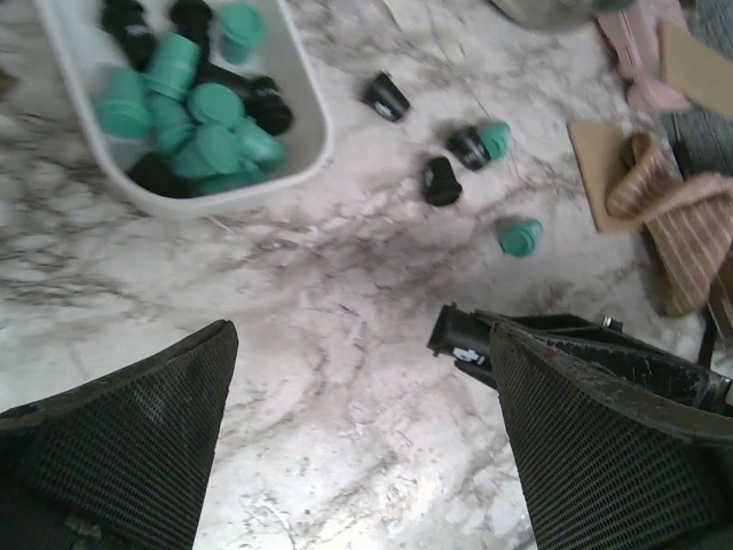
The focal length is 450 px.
More than 20 centimeters between the camera and the surface at (144, 32)?

yep

Say how far the surface at (665, 118) is from the surface at (308, 340). Report lengths in cm.

66.7

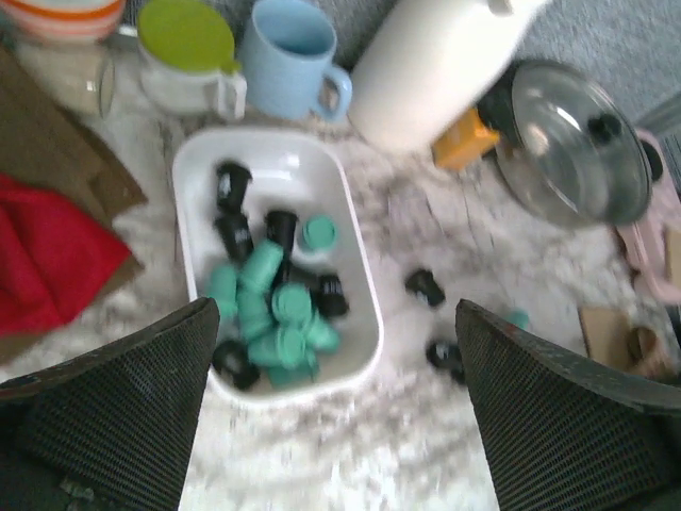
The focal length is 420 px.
More than 10 centimeters between the camera and the surface at (574, 409)?

nope

Say how far the surface at (572, 452) is from the surface at (384, 400). Report lengths in cm.

36.9

